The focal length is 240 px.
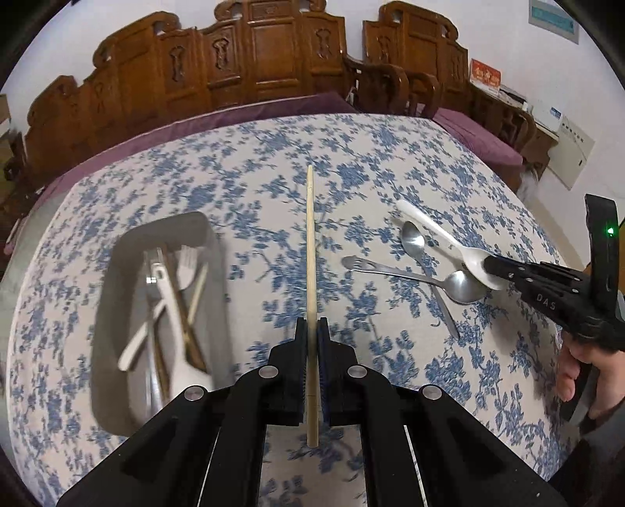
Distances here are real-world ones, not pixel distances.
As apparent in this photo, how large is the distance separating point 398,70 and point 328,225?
633mm

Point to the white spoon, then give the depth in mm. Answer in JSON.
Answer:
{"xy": [433, 226], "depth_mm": 249}

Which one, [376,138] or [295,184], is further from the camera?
[376,138]

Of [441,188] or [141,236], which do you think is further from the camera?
[441,188]

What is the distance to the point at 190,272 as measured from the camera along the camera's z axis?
0.232m

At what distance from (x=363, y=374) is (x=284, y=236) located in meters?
0.216

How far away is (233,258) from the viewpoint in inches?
9.96

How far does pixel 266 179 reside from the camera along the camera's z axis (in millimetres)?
338

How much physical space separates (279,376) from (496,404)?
0.230 metres

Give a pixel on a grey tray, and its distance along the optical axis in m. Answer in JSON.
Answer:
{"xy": [129, 241], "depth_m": 0.211}

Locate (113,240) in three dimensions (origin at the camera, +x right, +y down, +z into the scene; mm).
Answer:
(-304, -39, 273)

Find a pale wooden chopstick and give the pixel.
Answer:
(310, 241)

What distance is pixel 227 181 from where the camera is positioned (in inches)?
13.33

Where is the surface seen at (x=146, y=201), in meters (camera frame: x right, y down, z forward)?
(-0.276, -0.107, 0.320)

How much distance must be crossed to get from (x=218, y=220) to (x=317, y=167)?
17.4cm

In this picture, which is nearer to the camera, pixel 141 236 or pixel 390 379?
pixel 390 379

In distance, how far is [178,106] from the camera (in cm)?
83.2

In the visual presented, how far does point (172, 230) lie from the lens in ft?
0.745

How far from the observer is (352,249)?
26.1 centimetres

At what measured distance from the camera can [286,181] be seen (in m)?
0.333
